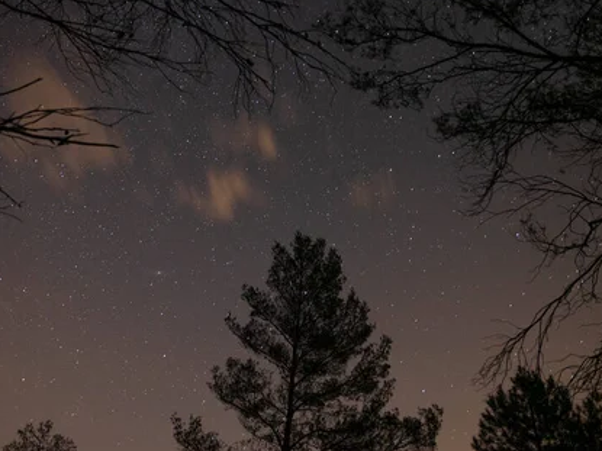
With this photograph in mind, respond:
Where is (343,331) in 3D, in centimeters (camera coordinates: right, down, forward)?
(102, 264, 1128)

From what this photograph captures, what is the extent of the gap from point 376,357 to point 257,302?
127 inches

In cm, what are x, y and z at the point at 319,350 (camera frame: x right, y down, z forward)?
(43, 306, 1105)

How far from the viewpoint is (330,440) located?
1014cm

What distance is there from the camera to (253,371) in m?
10.8

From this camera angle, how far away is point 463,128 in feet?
13.3

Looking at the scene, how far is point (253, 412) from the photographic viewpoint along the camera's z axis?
34.3 ft

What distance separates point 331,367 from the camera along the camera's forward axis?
11.0 metres

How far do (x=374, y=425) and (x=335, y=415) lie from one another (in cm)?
88

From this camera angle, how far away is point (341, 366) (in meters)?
11.1

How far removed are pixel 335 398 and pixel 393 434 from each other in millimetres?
1458

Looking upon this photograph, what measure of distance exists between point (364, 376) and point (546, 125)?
323 inches

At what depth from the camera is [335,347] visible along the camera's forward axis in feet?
36.4

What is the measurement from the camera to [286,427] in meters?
10.3

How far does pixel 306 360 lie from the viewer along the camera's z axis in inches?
432

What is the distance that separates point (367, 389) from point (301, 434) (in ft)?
6.06

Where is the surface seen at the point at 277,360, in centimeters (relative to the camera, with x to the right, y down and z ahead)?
(-61, 332, 1102)
